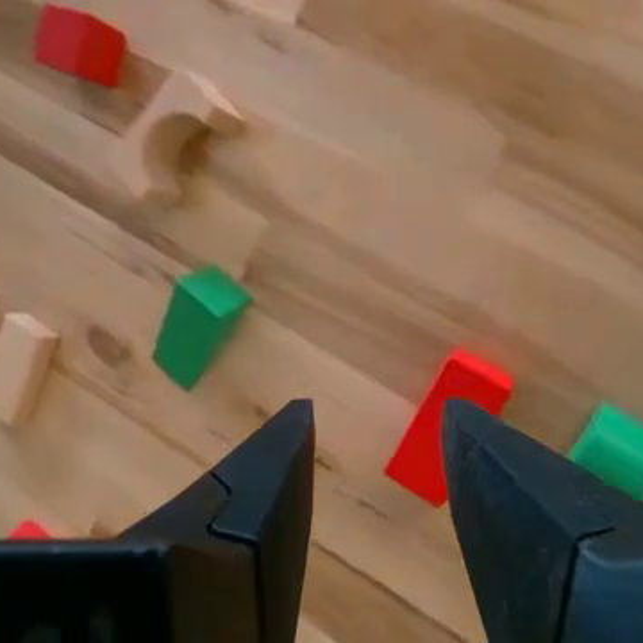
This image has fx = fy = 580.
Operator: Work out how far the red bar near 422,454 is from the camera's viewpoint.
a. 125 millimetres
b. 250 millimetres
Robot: b
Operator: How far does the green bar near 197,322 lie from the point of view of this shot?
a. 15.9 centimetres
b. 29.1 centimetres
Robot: b
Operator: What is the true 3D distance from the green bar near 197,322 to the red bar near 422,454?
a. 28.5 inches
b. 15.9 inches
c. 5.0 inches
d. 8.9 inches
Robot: c
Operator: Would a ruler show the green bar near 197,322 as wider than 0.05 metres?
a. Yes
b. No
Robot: b
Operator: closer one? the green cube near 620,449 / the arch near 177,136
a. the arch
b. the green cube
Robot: b
